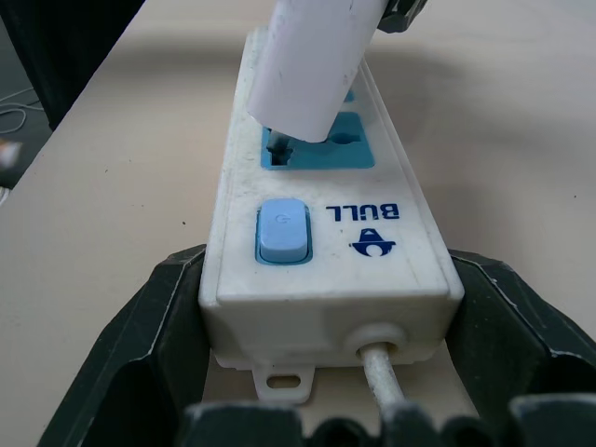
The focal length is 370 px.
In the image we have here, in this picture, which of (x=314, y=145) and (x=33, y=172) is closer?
(x=314, y=145)

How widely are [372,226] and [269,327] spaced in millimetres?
33

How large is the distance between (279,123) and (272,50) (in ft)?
0.055

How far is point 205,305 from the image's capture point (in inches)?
2.87

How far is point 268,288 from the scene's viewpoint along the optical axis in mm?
74

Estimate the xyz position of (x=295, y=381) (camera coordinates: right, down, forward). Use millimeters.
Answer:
(1, 40, 93)

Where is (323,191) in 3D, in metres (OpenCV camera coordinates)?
(0.008, -0.008, 0.095)

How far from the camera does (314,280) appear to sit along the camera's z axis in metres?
0.076

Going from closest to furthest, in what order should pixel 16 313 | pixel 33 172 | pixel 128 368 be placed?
1. pixel 128 368
2. pixel 16 313
3. pixel 33 172

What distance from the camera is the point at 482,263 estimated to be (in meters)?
0.076

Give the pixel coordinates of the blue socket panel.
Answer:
(313, 148)

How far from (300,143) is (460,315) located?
0.210ft

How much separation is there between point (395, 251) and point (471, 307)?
1.9 centimetres

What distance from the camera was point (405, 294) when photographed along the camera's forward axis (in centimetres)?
7.4

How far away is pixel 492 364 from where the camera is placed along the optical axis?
68 mm

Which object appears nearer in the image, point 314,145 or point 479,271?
point 479,271

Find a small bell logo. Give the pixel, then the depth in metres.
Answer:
(374, 244), 0.083 metres

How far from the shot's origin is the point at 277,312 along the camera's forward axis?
0.075m

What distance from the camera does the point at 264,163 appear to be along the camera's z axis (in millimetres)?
105
